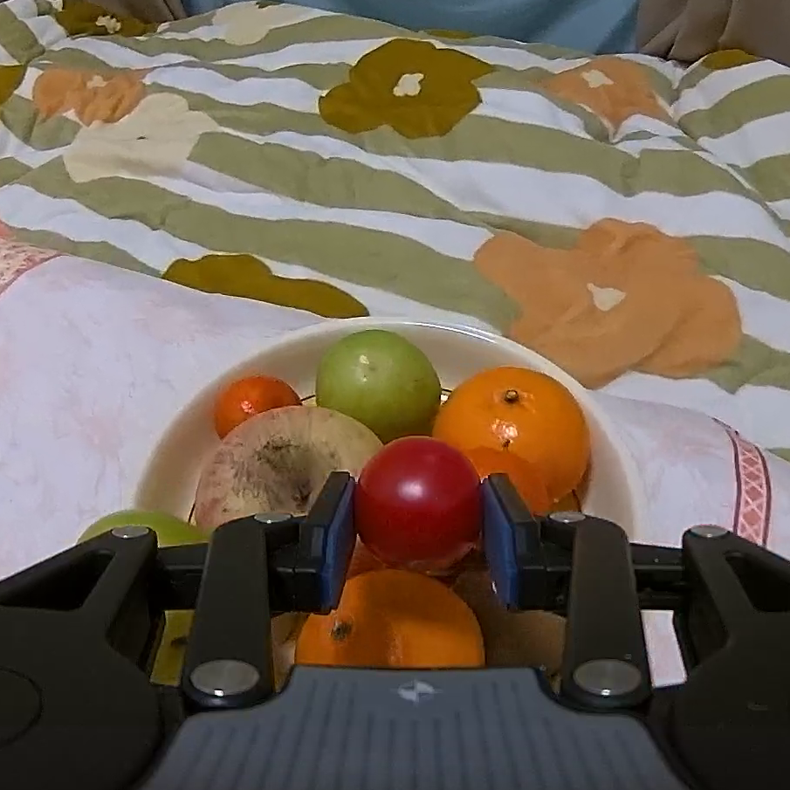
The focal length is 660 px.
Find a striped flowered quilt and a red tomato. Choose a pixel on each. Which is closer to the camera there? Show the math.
Striped flowered quilt: pixel (697, 237), depth ≈ 68.4 cm
Red tomato: pixel (415, 492), depth ≈ 13.2 cm
Compare the depths: 13.2 < 68.4
Answer: red tomato
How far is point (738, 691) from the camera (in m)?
0.051
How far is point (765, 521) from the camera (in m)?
0.255
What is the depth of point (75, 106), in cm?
97.4
